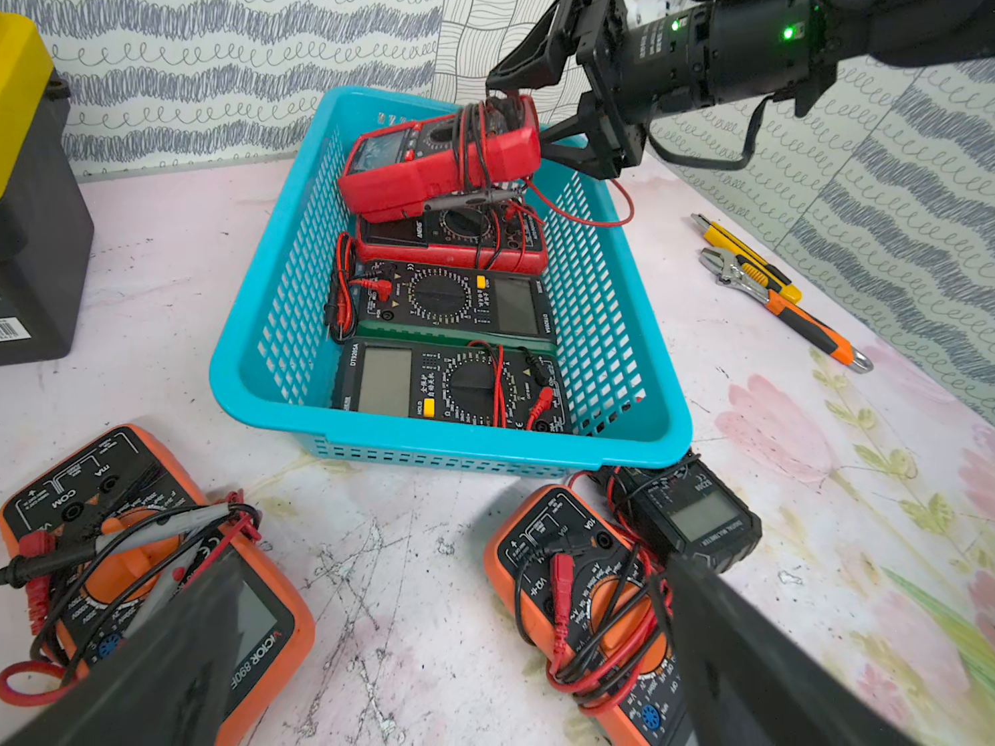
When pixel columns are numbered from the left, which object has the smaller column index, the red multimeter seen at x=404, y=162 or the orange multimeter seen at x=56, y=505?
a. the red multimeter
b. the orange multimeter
b. the orange multimeter
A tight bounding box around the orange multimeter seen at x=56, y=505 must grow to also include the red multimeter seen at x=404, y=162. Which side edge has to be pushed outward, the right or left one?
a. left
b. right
b. right
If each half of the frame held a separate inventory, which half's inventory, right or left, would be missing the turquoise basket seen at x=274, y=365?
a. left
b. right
b. right
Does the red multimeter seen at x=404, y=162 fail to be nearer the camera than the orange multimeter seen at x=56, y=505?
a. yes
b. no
a. yes
